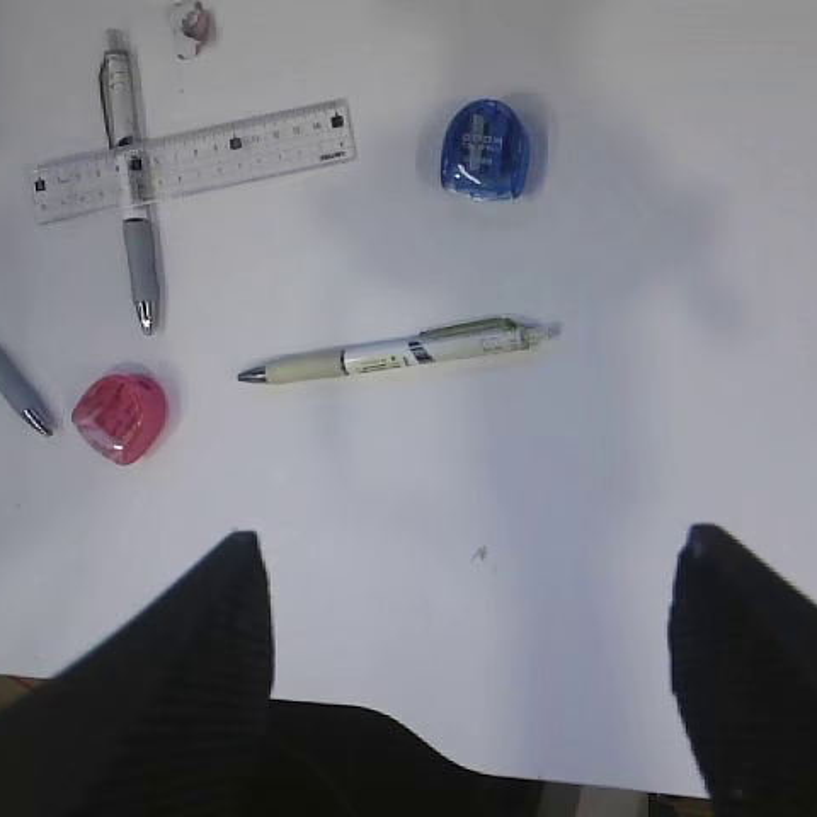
Operator question: is the blue round pencil sharpener at <487, 143> to the gripper's left in this view?
A: Yes B: No
B: No
By how much, and which way, is the pen at <494, 336> off to the side of the gripper?
right 0.017 m
How far forward along the tool axis does the blue round pencil sharpener at <487, 143> sit relative to the gripper's fingertips?
A: 0.589 m B: 0.393 m C: 0.882 m D: 0.262 m
D: 0.262 m
